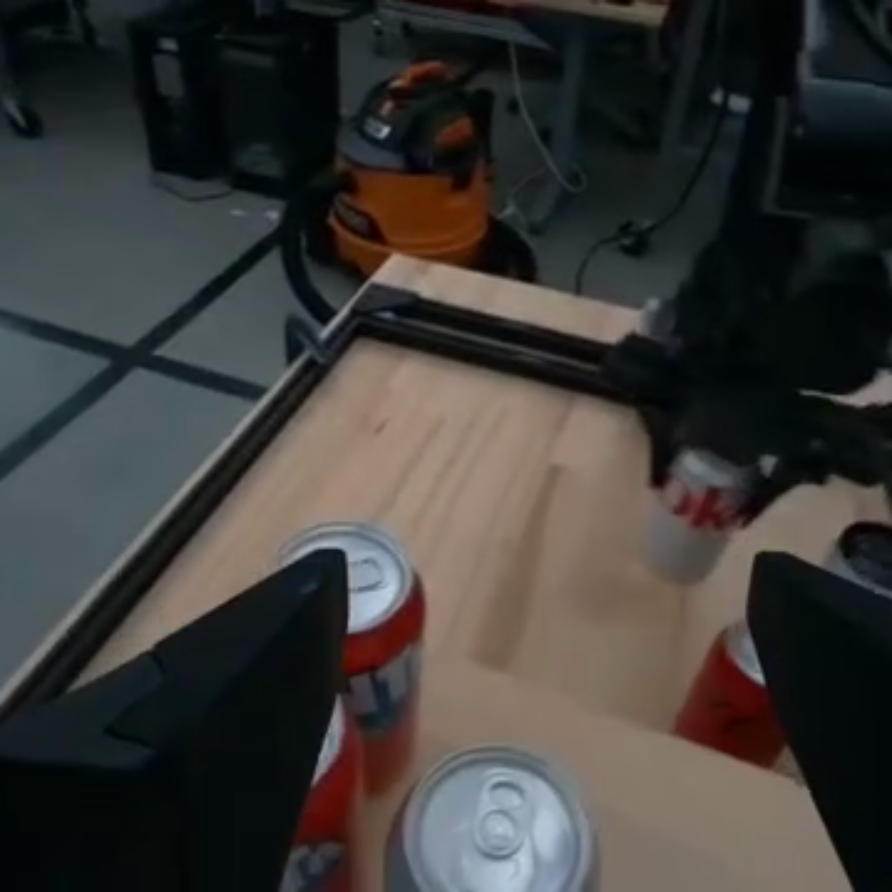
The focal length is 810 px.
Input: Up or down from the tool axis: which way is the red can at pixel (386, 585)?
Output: Down
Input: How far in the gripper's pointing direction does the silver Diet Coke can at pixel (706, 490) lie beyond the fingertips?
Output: 351 millimeters
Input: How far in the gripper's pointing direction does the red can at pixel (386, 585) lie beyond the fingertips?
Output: 165 millimeters
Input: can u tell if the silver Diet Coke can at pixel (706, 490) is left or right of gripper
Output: Right
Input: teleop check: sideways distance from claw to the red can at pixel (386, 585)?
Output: 46 millimeters left
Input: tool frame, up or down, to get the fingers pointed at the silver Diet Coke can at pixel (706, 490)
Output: Down
